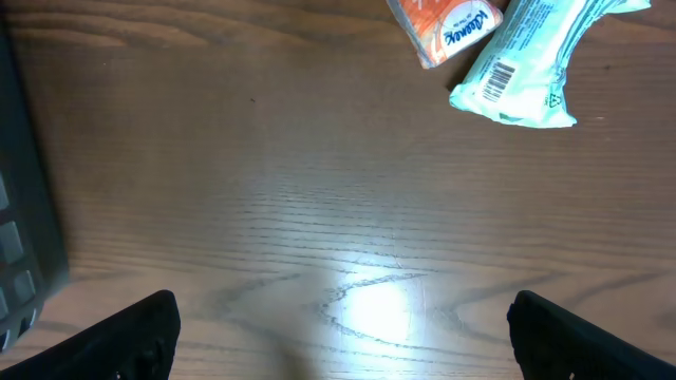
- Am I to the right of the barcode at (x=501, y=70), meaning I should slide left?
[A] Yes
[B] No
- [B]
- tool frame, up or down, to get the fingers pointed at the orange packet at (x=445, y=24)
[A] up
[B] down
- [A]
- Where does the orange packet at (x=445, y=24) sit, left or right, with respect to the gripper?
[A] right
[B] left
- [A]
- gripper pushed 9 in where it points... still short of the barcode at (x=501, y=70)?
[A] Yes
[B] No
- [B]
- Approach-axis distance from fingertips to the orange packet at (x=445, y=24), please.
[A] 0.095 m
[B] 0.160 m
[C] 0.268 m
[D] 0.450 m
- [B]
